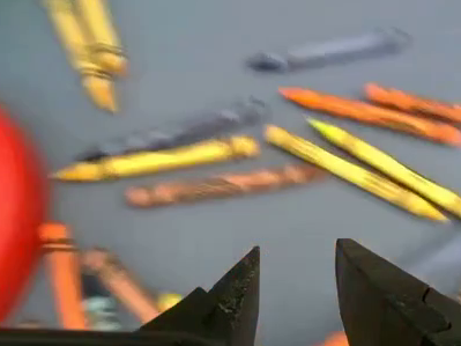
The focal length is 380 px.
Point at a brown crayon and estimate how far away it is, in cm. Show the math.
Location: (225, 185)
Edge pixels: (127, 199), (324, 171)
Size in pixels = √((324 − 127)² + (199 − 171)²) = 199 px
Physical size ≈ 9.3 cm
Distance from the camera = focal length × physical size / size in pixels = 380 × 9.3 / 199 = 17.8 cm
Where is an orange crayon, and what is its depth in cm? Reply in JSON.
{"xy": [349, 108], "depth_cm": 19.1}
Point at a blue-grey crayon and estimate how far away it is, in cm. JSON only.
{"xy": [383, 42], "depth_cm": 21.6}
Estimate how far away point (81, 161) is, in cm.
17.5
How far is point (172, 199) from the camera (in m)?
0.170
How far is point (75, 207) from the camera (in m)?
0.169
